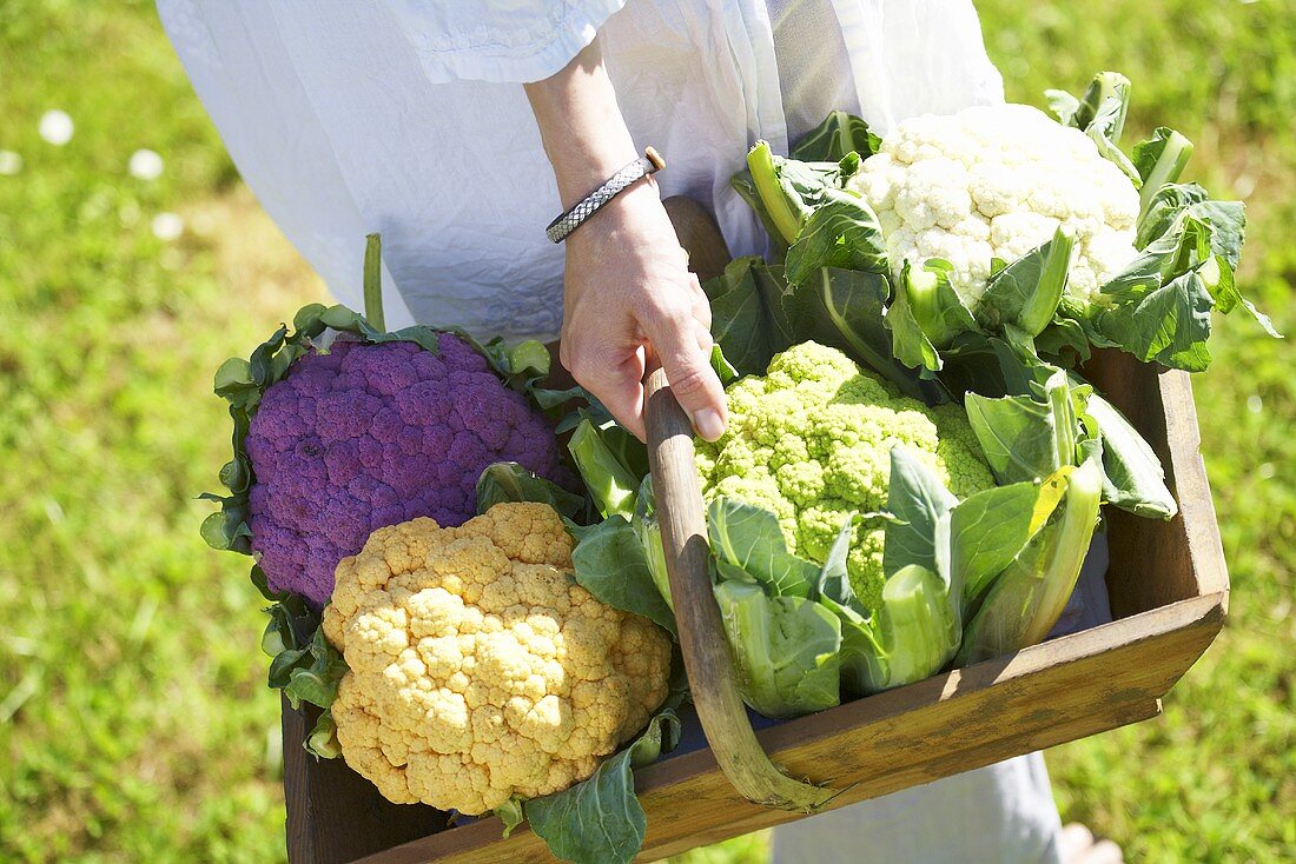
What distance is the yellow cauliflower at <484, 662> from the camera at?

About 81.1 cm

Guess how far the white cauliflower at <999, 195> is from the lens.

About 87.1 cm

From where this photo was taken, how far away is the purple cauliflower at <377, 450>?

About 89.7 cm

In three-dimensional space, how far apart are the purple cauliflower at <377, 450> and the yellow cauliflower at <484, 662>?

About 14.4 cm

